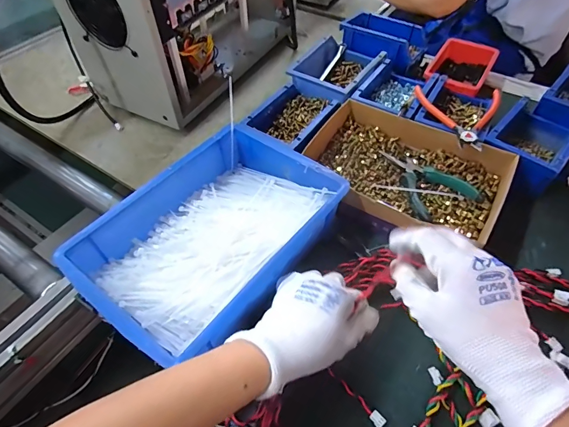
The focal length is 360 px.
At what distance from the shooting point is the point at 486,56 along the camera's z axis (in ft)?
2.284

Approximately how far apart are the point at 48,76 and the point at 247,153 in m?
0.633

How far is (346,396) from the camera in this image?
0.375m

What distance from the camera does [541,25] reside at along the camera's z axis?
811mm

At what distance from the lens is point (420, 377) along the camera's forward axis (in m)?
0.387

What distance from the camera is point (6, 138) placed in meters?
0.700

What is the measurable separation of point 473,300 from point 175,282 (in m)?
0.301

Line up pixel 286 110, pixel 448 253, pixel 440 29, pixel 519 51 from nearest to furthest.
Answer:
pixel 448 253
pixel 286 110
pixel 519 51
pixel 440 29

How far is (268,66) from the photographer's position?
817 millimetres

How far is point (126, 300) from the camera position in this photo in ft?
1.342

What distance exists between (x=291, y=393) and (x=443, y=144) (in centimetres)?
41.9

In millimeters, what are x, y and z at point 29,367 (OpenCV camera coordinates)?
(-321, 194, 454)

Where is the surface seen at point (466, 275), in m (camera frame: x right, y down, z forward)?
(0.130, 0.044, 0.257)

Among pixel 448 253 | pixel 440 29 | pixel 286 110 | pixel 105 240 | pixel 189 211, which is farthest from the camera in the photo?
pixel 440 29

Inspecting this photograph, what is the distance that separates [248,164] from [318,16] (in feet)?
2.066

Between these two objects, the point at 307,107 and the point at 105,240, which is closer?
the point at 105,240

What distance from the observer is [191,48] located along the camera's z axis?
2.224 ft

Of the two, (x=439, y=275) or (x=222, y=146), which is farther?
(x=222, y=146)

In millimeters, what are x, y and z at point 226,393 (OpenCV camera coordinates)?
(-42, 131, 263)

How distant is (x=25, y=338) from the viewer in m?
0.438

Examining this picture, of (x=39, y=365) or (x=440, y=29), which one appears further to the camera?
(x=440, y=29)

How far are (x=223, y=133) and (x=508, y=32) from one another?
748mm

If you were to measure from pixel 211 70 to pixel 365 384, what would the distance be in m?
0.638
